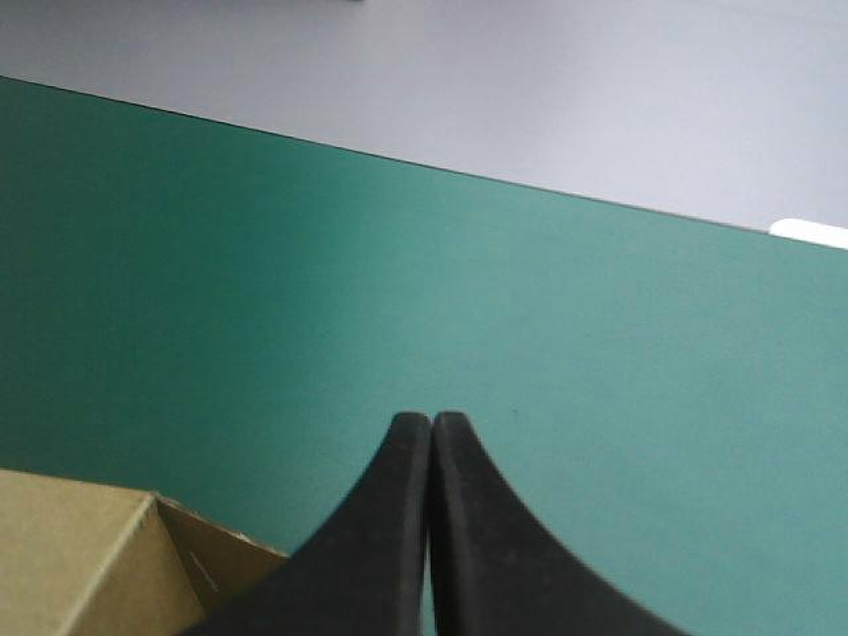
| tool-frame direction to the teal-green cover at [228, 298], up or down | down |
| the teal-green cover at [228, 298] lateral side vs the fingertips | left |
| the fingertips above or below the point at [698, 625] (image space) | above |
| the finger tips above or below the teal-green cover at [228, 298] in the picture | below |
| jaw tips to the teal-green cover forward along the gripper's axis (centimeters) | 36.7 |
